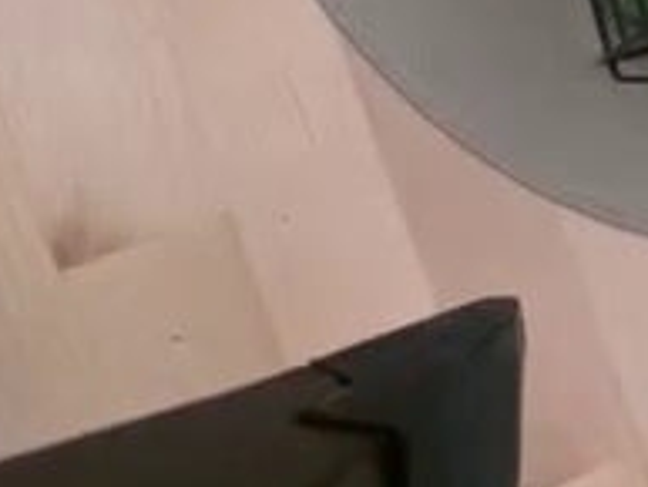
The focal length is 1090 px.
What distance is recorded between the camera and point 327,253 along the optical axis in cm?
32.8

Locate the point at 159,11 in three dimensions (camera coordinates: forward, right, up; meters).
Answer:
(0.321, -0.045, 0.067)

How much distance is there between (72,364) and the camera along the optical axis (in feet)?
1.042

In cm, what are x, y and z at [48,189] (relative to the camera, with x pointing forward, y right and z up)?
(31.7, -7.2, 1.6)

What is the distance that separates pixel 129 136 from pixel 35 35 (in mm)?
37

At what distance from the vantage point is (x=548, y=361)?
13.33 inches

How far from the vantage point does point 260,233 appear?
1.068 feet

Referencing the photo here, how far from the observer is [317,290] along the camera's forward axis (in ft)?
1.075

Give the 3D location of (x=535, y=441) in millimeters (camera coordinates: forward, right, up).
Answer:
(338, 67, -62)

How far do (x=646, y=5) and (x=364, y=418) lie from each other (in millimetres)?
295

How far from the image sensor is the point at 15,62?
1.036ft

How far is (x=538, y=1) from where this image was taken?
0.338 meters

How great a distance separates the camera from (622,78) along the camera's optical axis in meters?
0.341

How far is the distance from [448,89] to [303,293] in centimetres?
7.6

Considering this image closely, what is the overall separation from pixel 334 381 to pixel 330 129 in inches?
10.10

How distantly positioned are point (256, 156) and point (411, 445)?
0.863ft

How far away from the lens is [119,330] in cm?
32.0
